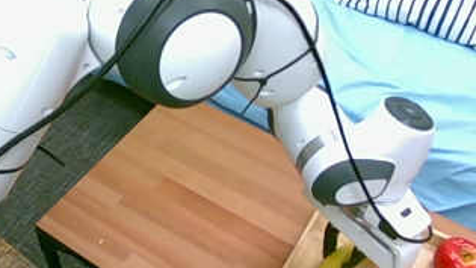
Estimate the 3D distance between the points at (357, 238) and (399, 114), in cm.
24.4
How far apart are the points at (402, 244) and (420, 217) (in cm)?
4.7
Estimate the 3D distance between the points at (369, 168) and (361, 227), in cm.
18.8
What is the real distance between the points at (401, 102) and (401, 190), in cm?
12.8
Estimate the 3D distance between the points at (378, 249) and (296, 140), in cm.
23.2
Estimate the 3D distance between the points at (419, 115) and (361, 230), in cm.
22.1
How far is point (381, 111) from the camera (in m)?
0.785
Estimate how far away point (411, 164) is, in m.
0.800
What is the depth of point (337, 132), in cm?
79.0
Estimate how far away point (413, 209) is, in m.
0.862
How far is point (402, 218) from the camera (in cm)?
84.9
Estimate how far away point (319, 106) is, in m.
0.826
